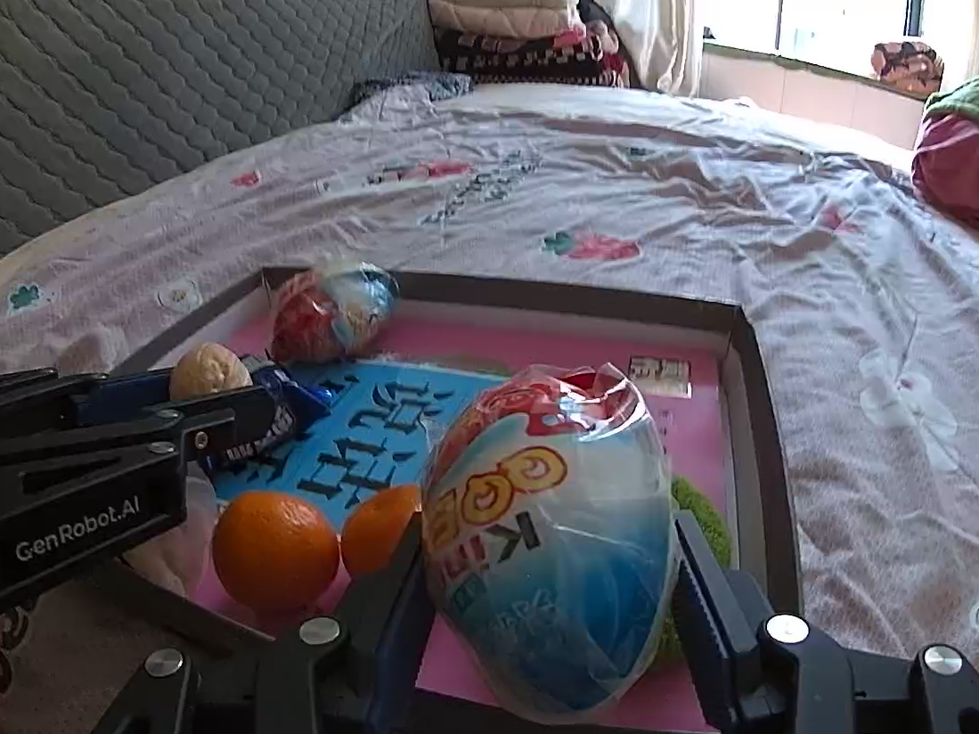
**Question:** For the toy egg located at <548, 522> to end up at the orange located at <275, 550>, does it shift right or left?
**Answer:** Left.

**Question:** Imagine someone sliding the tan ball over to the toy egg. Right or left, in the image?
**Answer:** Right.

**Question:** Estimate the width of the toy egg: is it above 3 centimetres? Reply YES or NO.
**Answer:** YES.

